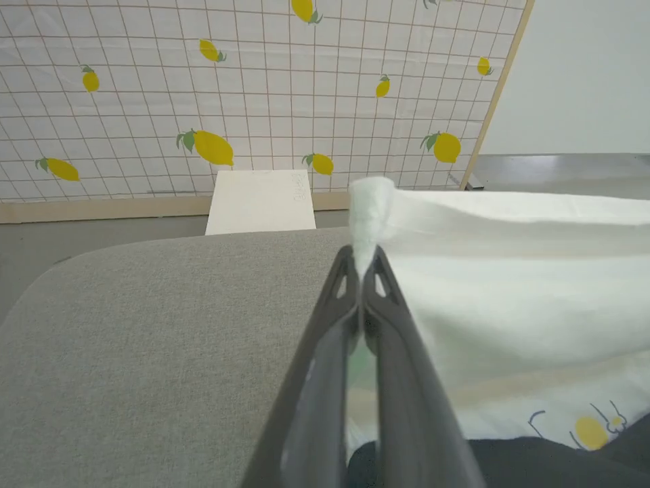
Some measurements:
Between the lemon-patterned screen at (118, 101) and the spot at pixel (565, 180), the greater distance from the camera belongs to the spot at pixel (565, 180).
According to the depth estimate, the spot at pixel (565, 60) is 922 mm from the camera.
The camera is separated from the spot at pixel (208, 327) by 288 mm.
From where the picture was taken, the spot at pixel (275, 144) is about 803 mm away.
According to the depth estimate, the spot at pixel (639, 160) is 1303 mm from the camera.
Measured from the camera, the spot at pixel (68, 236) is 863 mm away.
